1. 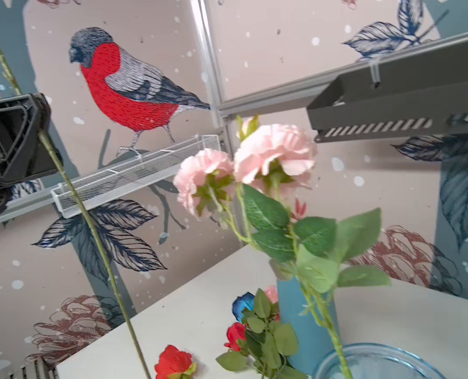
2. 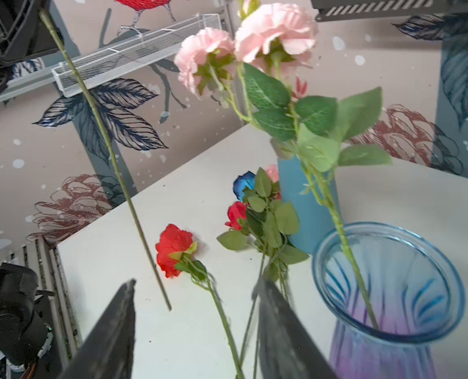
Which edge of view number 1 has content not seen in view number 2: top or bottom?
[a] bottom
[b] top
[b] top
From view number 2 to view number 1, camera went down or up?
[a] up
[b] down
[a] up
